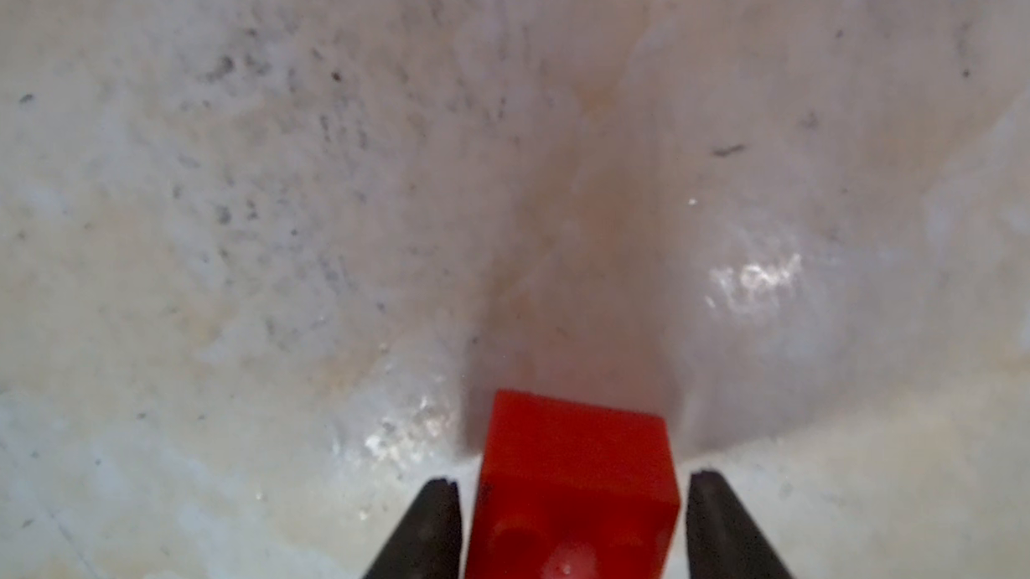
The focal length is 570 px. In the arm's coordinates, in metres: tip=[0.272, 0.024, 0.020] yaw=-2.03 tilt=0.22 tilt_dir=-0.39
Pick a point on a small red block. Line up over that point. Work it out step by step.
Small red block: pixel (577, 459)
Going straight down, the gripper lands at: (569, 527)
Offset right in the image ≈ 0.001 m
Offset up in the image ≈ 0.014 m
Image right, in the arm's axes = (cos(yaw), sin(yaw)) = (cos(-2.03), sin(-2.03)) = (-0.443, -0.896)
Image up, in the arm's axes = (-sin(yaw), cos(yaw)) = (0.896, -0.443)
Move = offset right × image right + offset up × image up = 0.001 × (-0.443, -0.896) + 0.014 × (0.896, -0.443) = (0.012, -0.007) m
Target = tip + move = (0.272, 0.024) + (0.012, -0.007) = (0.284, 0.017) m
Distance to move = √(0.012² + (-0.007)²) = 0.014 m
Lined up before moving (within 0.02 m)? 0.014 < 0.02, so yes
